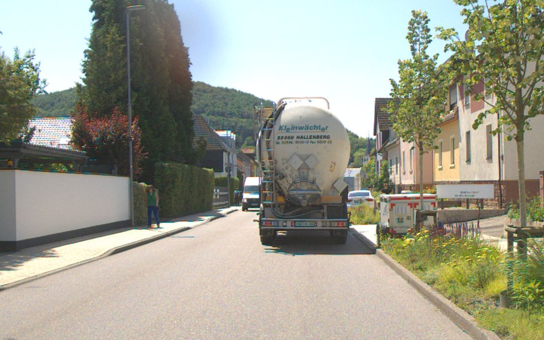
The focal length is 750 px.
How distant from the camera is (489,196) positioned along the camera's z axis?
106 ft

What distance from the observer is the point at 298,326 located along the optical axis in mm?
8446

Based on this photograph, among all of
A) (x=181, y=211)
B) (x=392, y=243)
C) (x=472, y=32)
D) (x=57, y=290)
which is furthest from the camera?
(x=181, y=211)

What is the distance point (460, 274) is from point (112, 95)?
3023cm

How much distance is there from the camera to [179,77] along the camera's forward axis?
47.4 meters

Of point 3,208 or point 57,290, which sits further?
point 3,208

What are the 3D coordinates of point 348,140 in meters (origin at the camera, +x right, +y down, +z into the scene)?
(1.98, -0.74, 19.42)

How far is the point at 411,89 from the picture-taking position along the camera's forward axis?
55.5 ft

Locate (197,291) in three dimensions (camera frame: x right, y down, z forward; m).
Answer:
(-1.15, 1.78, 11.60)

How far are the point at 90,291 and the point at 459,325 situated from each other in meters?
6.00

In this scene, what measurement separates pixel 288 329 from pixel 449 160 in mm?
35906

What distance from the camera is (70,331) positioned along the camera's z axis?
27.6 feet

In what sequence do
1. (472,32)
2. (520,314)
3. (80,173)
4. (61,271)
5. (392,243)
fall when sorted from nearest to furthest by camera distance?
(520,314)
(472,32)
(61,271)
(392,243)
(80,173)

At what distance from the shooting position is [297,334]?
8.01 m

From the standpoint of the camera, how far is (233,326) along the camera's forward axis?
853 centimetres

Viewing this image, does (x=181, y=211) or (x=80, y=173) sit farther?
(x=181, y=211)

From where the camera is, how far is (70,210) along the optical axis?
22.1 m

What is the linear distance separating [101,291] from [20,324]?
2957 millimetres

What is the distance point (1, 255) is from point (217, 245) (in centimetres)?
639

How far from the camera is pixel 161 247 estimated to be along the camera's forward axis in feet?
68.8

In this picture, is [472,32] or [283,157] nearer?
[472,32]

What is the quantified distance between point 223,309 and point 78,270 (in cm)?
618

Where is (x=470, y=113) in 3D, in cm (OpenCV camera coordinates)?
(992, -269, 3695)
